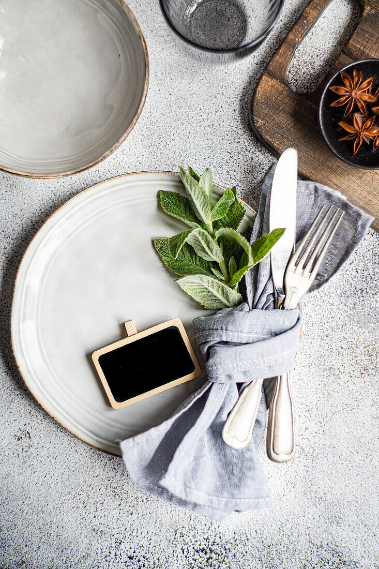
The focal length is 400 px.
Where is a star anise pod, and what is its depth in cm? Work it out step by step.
Pixel: (353, 92)
Edges: (344, 117), (361, 72)
Apparent size = √((361 − 344)² + (117 − 72)²) = 48 px
True size ≈ 3.6 cm
Distance from the camera = focal length × true size / apparent size = 400 × 3.6 / 48 = 30.0 cm
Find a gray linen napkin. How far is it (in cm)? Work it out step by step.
Pixel: (231, 367)
Edges: (175, 504), (328, 188)
Apparent size = √((328 − 175)² + (504 − 188)²) = 351 px
True size ≈ 26.2 cm
Distance from the camera = focal length × true size / apparent size = 400 × 26.2 / 351 = 29.9 cm
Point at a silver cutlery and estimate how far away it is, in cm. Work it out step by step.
Pixel: (279, 261)
Edges: (238, 446), (295, 150)
Apparent size = √((295 − 238)² + (446 − 150)²) = 301 px
True size ≈ 22.6 cm
Distance from the camera = focal length × true size / apparent size = 400 × 22.6 / 301 = 30.0 cm
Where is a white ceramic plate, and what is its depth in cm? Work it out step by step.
Pixel: (97, 301)
Edges: (74, 433), (122, 176)
Apparent size = √((122 − 74)² + (433 − 176)²) = 261 px
True size ≈ 20.9 cm
Distance from the camera = focal length × true size / apparent size = 400 × 20.9 / 261 = 32.0 cm
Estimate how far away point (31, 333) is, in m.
0.32
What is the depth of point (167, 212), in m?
0.31
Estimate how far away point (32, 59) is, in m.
0.32
